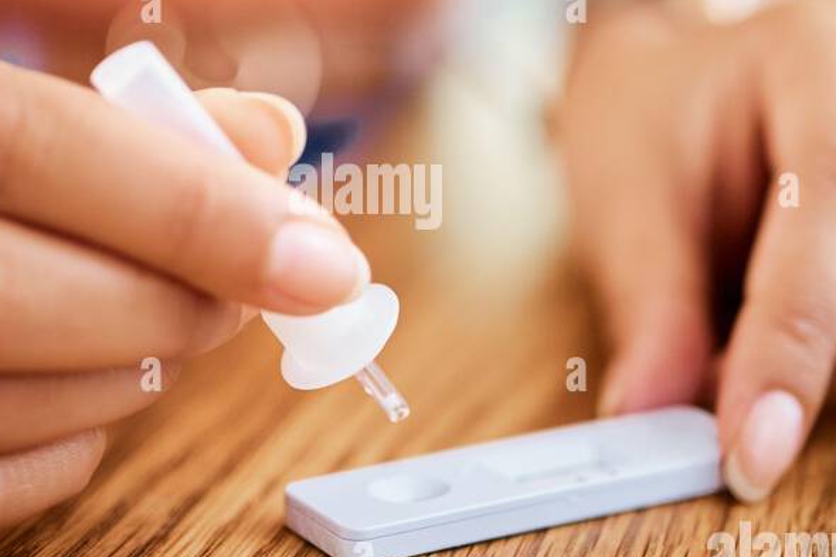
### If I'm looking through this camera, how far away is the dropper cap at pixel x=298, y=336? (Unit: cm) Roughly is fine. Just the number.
22

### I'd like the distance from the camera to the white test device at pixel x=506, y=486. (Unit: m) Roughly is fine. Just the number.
0.24

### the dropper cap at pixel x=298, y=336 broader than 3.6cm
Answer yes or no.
no

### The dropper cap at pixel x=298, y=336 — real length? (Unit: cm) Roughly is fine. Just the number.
6

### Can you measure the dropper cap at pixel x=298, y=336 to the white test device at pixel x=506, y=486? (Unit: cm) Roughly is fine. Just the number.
4

